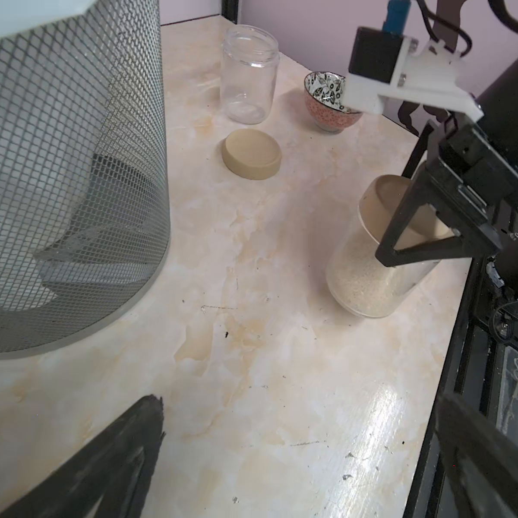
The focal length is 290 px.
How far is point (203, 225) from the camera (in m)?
0.326
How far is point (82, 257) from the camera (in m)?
0.195
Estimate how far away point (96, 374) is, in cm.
22.6
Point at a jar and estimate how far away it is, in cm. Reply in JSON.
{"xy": [248, 47], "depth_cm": 41.4}
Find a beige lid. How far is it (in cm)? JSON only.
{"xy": [251, 152], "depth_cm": 38.9}
